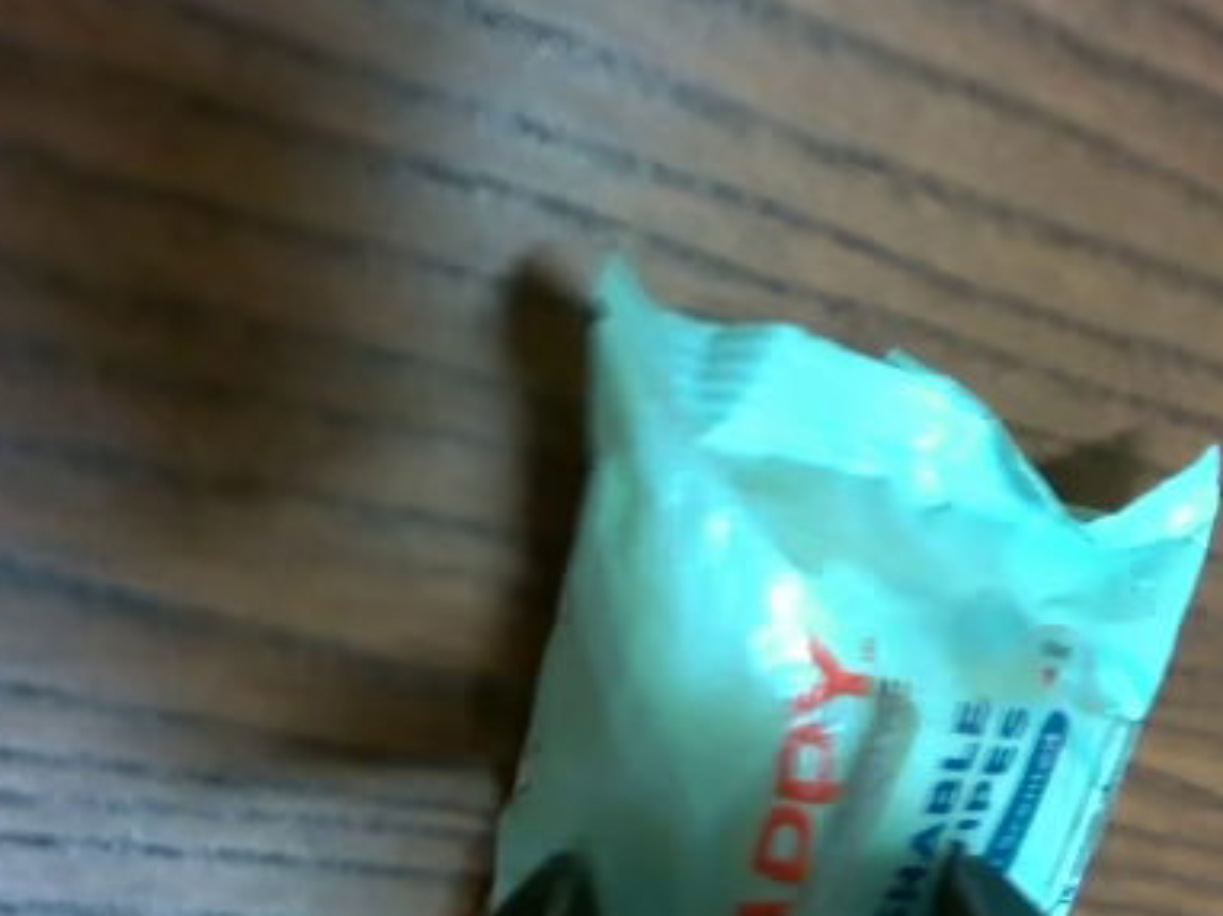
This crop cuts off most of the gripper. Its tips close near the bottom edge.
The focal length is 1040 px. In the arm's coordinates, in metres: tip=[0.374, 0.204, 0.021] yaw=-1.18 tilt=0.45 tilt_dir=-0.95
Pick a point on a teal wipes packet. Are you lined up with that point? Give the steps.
Teal wipes packet: pixel (869, 635)
Spot straight below the gripper: (759, 911)
Error right in the picture ≈ 0.006 m
Error up in the picture ≈ 0.030 m
Picture right, in the arm's axes = (cos(yaw), sin(yaw)) = (cos(-1.18), sin(-1.18)) = (0.381, -0.925)
Picture up, in the arm's axes = (-sin(yaw), cos(yaw)) = (0.925, 0.381)
Move = error right · picture right + error up · picture up = 0.006 · (0.381, -0.925) + 0.030 · (0.925, 0.381) = (0.030, 0.006) m
New position = tip + move = (0.374, 0.204) + (0.030, 0.006) = (0.404, 0.210) m
Length of the move = √(0.030² + 0.006²) = 0.031 m
Lined up (within 0.02 m)? 0.031 ≥ 0.02, so no
